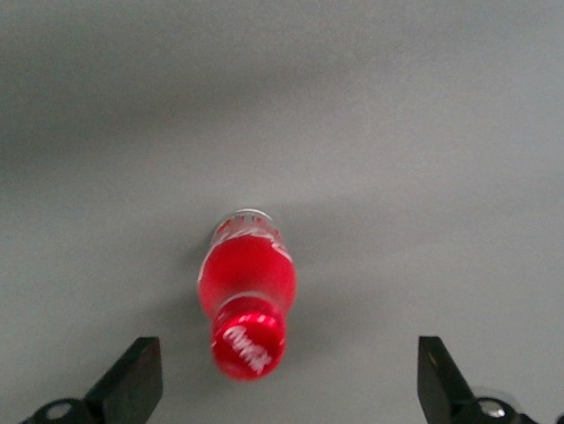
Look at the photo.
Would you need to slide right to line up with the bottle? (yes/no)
No.
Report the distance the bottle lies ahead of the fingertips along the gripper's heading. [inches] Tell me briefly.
Looks like 2.0 inches.
